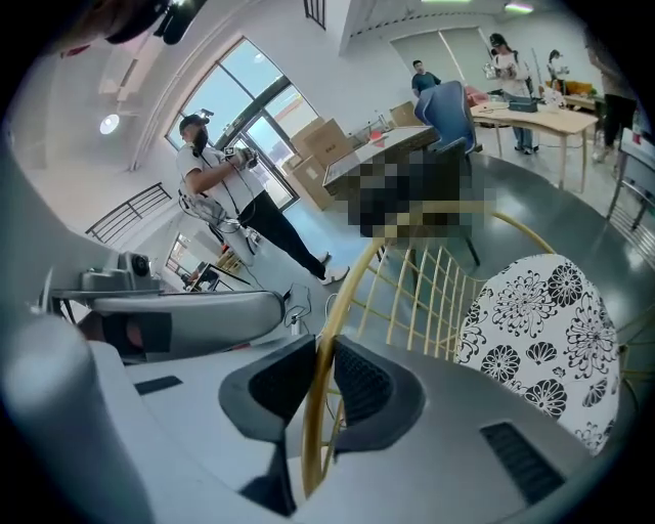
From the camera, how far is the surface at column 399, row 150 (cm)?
approximately 59.4 cm

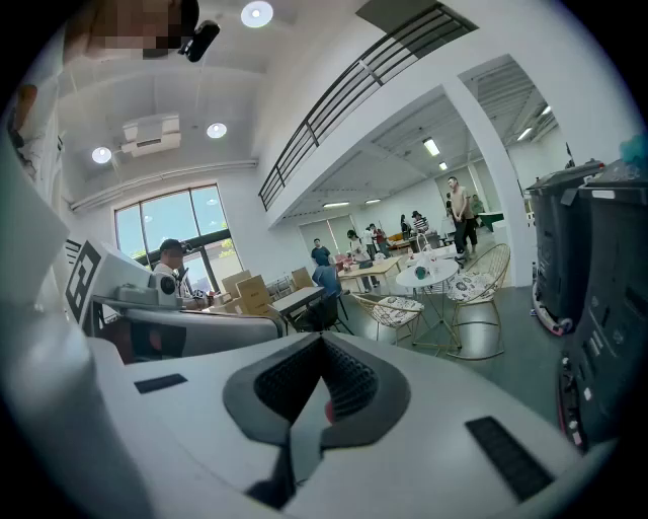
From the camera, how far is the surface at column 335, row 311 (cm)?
approximately 149.3 cm

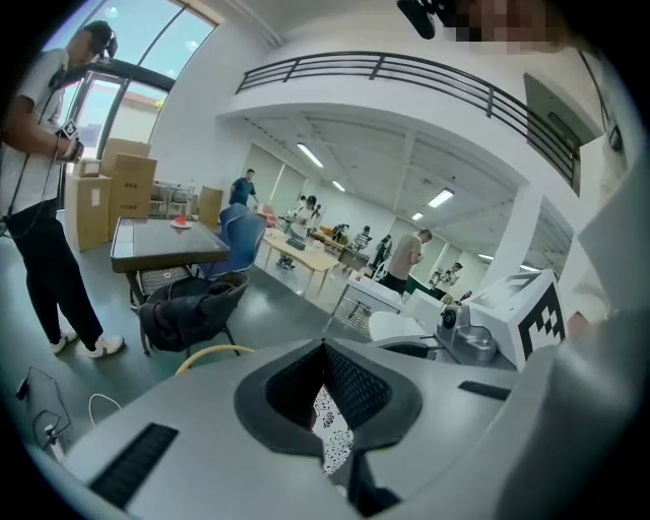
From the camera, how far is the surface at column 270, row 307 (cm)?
approximately 152.5 cm

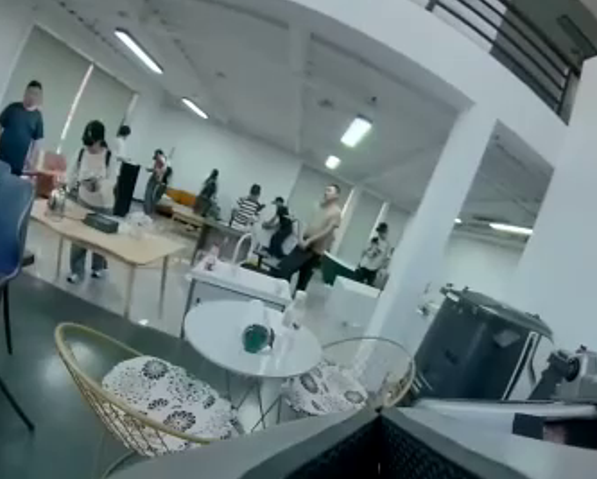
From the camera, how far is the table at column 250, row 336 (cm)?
approximately 81.3 cm

